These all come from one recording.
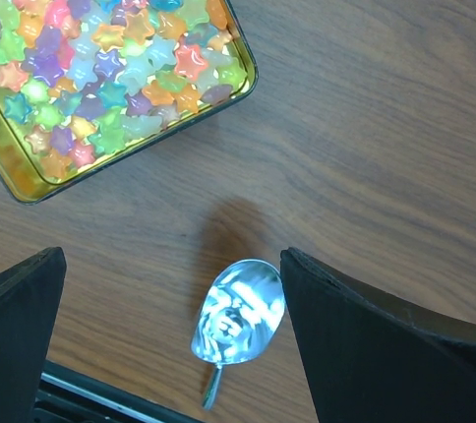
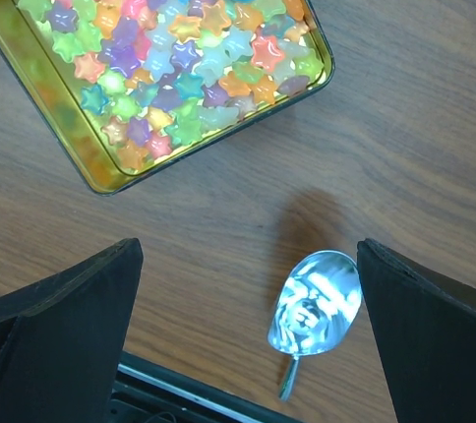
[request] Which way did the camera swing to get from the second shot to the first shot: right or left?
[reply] Right.
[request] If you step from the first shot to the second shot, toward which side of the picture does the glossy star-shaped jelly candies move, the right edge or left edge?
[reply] Right edge.
